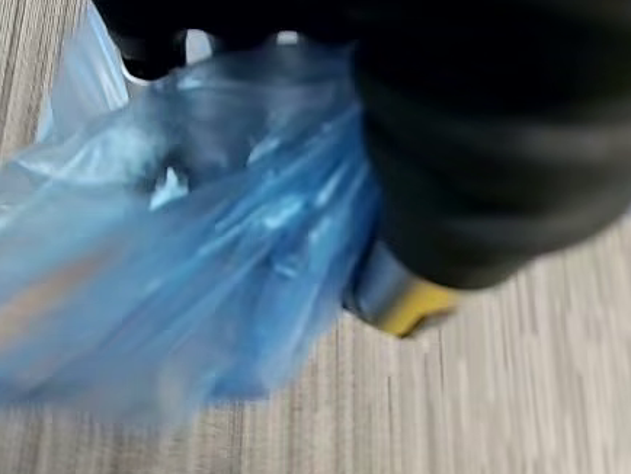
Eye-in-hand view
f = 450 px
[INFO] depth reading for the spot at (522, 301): 1074 mm
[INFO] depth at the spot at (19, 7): 540 mm
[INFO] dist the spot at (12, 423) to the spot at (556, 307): 1152 mm
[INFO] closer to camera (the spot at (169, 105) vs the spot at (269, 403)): The spot at (169, 105)
